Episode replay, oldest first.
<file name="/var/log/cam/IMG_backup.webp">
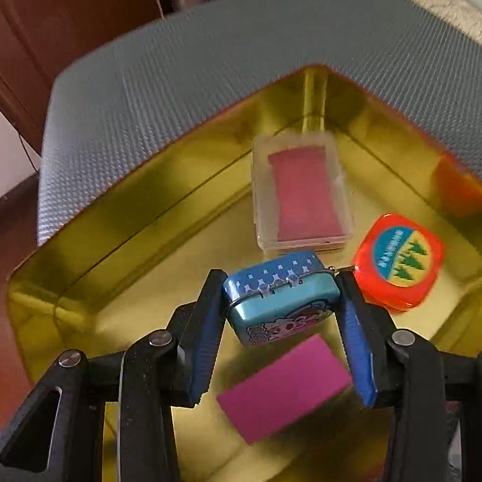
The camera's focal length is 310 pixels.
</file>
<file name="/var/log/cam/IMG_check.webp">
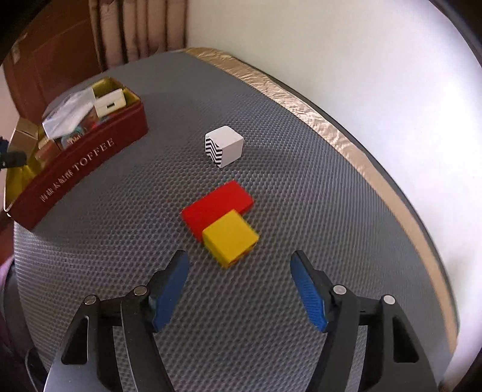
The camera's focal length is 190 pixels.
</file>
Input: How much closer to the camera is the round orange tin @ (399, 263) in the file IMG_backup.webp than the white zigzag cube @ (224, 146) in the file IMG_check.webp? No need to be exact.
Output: 0.05 m
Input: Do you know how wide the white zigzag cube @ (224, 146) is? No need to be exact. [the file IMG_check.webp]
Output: 0.05 m
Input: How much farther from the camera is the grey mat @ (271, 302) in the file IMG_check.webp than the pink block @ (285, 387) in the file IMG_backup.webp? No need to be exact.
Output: 0.03 m
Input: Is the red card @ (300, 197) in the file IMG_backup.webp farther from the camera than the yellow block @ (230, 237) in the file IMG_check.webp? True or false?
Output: True
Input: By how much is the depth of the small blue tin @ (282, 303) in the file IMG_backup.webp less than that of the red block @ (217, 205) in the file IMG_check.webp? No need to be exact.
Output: 0.07 m
